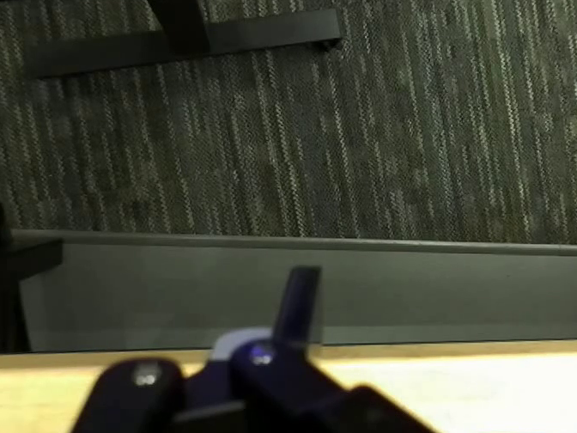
additional distance pixel x=567, y=160 beyond pixel x=358, y=372 (centimeters): 105
pixel x=474, y=325 to pixel x=126, y=329 dist (centimeters): 76
3D distance between pixel x=81, y=228 and pixel x=567, y=160 (centimeters): 108
pixel x=75, y=100 camera distance (centimeters): 134
measured depth of pixel x=474, y=325 (centimeters): 140
camera-to-pixel x=476, y=172 distance (centimeters): 141
